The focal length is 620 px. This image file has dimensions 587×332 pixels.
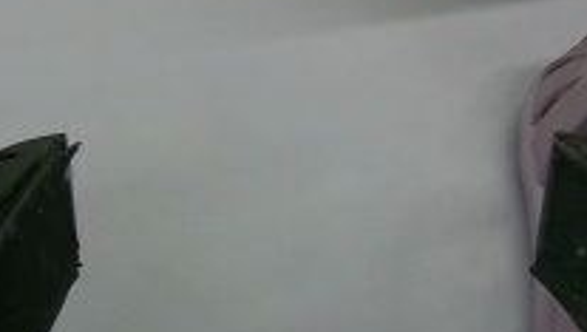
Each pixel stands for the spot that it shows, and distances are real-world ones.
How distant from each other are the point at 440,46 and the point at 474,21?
1.22 inches

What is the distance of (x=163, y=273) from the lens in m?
0.152

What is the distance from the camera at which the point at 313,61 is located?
22.1 centimetres

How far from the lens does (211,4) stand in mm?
227

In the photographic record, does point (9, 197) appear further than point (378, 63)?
No

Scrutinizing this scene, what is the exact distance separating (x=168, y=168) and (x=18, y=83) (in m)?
0.054

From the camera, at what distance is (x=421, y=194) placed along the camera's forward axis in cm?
19.2

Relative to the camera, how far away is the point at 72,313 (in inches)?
5.50

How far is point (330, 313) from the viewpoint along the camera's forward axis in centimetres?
15.7

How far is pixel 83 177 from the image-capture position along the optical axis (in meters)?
0.164

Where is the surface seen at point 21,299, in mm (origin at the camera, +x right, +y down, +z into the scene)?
(-34, 17, 77)

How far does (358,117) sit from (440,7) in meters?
0.090

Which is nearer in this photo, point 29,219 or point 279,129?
point 29,219

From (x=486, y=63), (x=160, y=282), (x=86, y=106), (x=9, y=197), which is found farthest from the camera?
(x=486, y=63)

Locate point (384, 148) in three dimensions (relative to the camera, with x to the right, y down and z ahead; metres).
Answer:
(0.029, -0.006, 0.201)

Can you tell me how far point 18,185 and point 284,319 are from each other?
0.088m

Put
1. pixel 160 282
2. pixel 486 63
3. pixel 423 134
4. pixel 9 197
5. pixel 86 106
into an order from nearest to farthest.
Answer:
pixel 9 197 < pixel 160 282 < pixel 86 106 < pixel 423 134 < pixel 486 63

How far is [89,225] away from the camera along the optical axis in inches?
6.10

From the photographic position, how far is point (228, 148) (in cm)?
18.3

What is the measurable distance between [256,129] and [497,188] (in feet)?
0.263

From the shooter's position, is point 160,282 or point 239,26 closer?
point 160,282

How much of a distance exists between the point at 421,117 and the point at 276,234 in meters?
0.077

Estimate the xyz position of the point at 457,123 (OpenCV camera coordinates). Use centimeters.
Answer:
(5.7, -1.5, 21.9)
